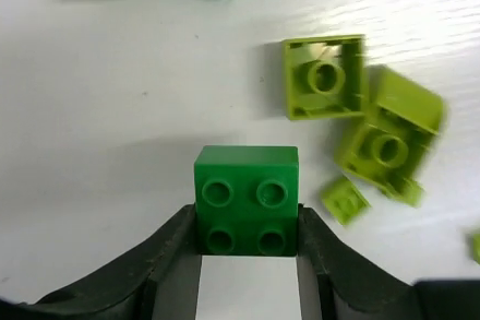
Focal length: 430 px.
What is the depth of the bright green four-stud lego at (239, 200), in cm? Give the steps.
True size ≈ 3.0 cm
Edges: (195, 200), (297, 200)
Apparent size = 297 − 195 = 102 px
Distance from the camera = focal length × true size ÷ apparent size = 430 × 3.0 ÷ 102 = 12.6 cm
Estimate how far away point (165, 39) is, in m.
0.18
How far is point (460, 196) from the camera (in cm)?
21.1
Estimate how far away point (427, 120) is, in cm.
18.0
